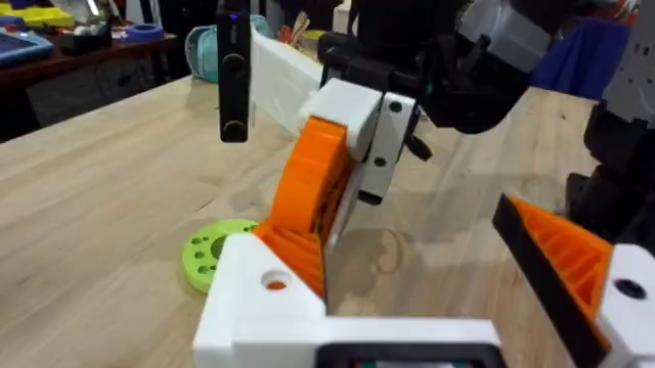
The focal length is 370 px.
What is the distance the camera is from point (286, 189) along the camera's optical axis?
0.400ft

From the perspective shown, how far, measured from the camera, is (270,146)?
0.546m

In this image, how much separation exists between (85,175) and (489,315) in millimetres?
477

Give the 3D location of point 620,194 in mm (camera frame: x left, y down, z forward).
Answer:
(-308, 7, 387)

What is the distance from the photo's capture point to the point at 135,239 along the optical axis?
0.375 metres

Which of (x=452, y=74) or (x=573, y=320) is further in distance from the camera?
(x=452, y=74)

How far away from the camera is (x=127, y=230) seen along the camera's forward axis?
0.386m

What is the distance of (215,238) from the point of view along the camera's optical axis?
0.361m

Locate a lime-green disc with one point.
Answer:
(214,250)

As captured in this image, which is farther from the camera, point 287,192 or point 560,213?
point 560,213

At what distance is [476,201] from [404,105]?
328mm

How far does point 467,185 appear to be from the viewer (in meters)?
0.501

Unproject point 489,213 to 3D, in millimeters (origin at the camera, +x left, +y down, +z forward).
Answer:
(-202, 31, 455)

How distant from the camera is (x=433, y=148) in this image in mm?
579

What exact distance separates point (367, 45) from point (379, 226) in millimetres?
230

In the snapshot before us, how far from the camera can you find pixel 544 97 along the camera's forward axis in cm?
82.0

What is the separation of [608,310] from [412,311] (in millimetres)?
262

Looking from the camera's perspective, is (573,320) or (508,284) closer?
(573,320)
